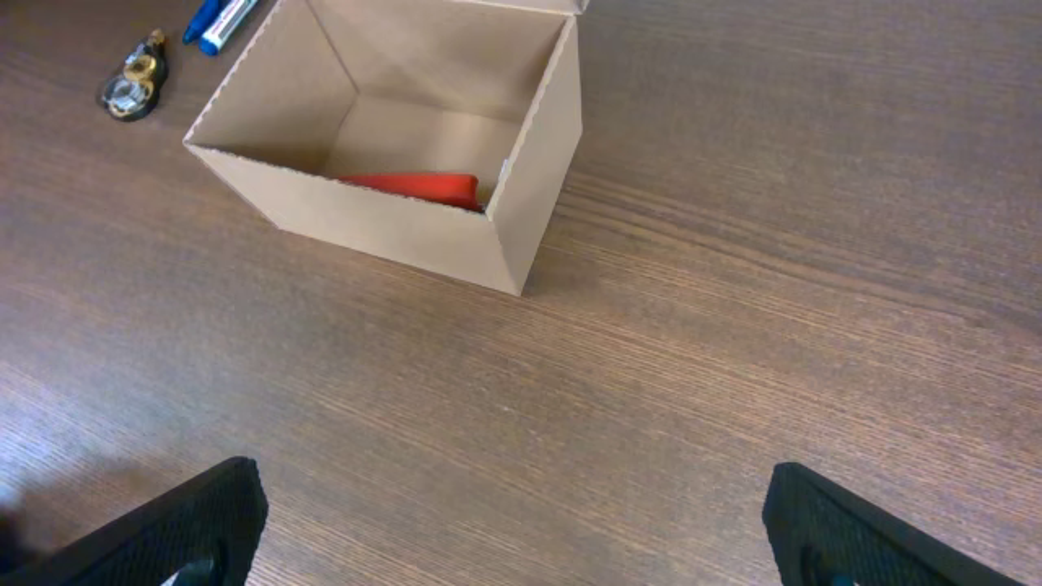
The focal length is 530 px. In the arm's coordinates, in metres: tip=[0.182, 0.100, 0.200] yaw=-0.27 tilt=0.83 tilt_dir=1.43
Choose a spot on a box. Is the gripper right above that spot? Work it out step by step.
Box: at (378, 87)
Spot straight below the gripper: (571, 502)
Offset right in the image ≈ -0.139 m
Offset up in the image ≈ 0.300 m
Image right, in the arm's axes = (cos(yaw), sin(yaw)) = (cos(-0.27), sin(-0.27)) = (0.964, -0.267)
Image up, in the arm's axes = (-sin(yaw), cos(yaw)) = (0.267, 0.964)
Move = offset right * image right + offset up * image up = -0.139 * (0.964, -0.267) + 0.300 * (0.267, 0.964) = (-0.054, 0.326) m
Target = tip + move = (0.182, 0.100) + (-0.054, 0.326) = (0.128, 0.426) m
Distance to move = sqrt((-0.054)^2 + 0.326^2) = 0.330 m
Lined up (within 0.02 m)? 0.330 >= 0.02, so no
